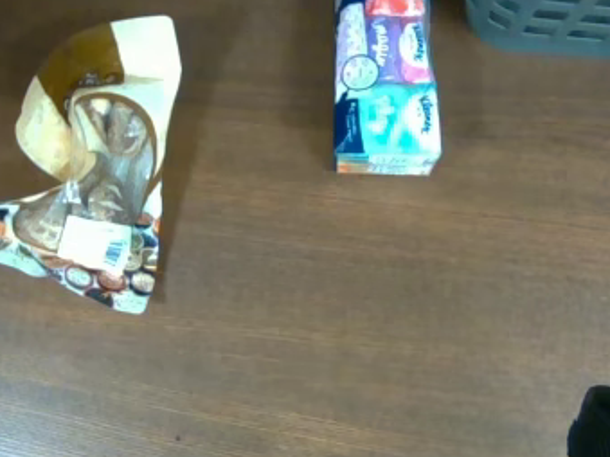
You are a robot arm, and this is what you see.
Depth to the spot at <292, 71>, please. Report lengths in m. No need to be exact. 0.48 meters.
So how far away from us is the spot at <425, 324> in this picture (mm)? Roughly 428 millimeters.
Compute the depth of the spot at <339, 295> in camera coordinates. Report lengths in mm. I'd say 435 millimeters.
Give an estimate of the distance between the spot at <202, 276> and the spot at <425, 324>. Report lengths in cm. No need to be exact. Roughly 17 centimeters.
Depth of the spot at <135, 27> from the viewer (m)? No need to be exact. I'd estimate 0.42 meters.
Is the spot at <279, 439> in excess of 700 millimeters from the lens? no
